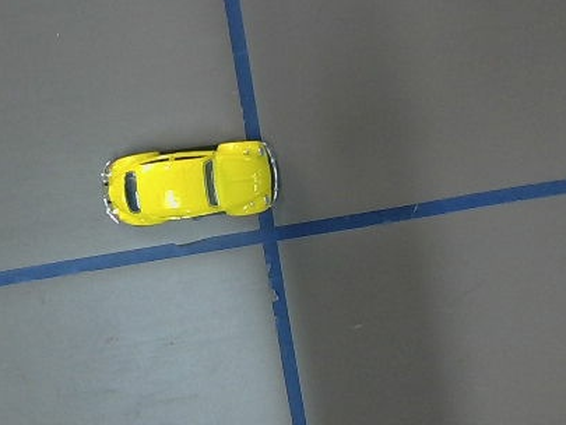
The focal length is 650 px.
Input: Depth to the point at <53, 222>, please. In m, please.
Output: 0.435 m
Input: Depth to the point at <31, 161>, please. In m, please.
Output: 0.429 m
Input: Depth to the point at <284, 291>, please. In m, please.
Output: 0.447 m
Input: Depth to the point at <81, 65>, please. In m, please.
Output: 0.422 m
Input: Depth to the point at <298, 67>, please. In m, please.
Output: 0.427 m
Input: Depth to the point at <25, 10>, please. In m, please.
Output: 0.417 m
